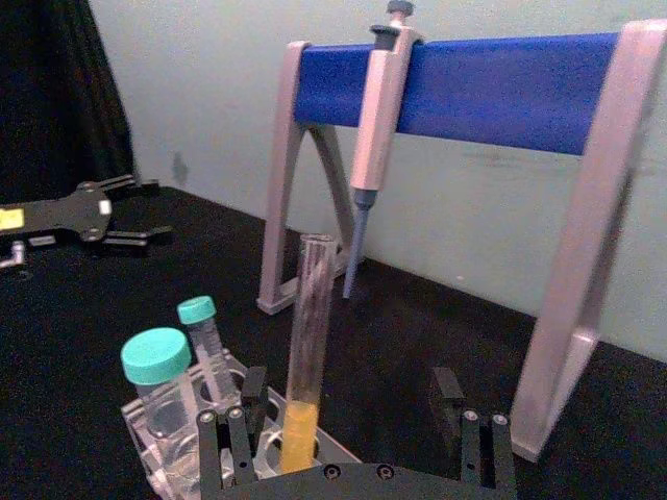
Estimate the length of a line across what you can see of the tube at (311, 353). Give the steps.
Actual size ≈ 1.8 cm
Edge pixels: (290, 352), (324, 355)
Size in pixels = √((324 − 290)² + (355 − 352)²) = 34 px
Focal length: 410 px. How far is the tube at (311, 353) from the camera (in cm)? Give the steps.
Distance from the camera = focal length × actual size ÷ size in pixels = 410 × 1.8 ÷ 34 = 21.7 cm
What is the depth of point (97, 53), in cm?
85.1
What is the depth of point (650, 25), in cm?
21.1
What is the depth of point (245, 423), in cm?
13.5
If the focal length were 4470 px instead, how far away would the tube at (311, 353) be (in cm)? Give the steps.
Distance from the camera = focal length × actual size ÷ size in pixels = 4470 × 1.8 ÷ 34 = 236.6 cm
